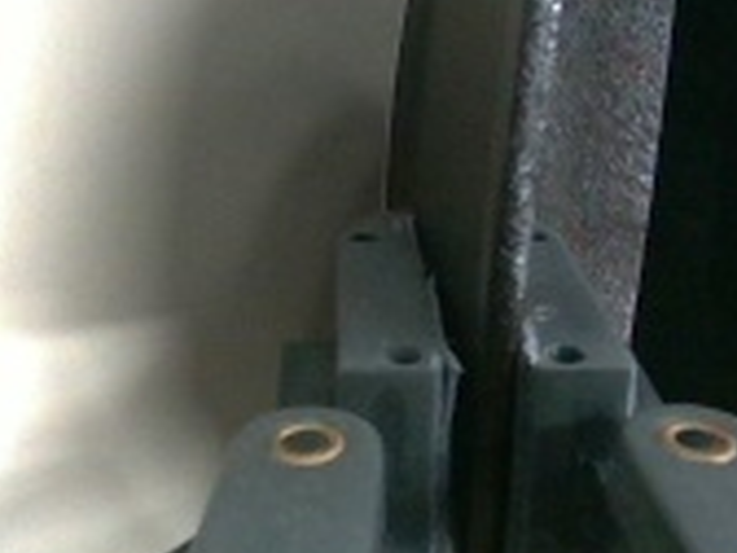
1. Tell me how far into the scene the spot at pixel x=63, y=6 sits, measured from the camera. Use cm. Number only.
9.5
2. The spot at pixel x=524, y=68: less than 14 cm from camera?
yes
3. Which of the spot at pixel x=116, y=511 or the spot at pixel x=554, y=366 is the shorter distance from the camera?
spot at pixel x=554, y=366
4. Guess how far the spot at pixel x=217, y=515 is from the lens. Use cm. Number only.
6.4
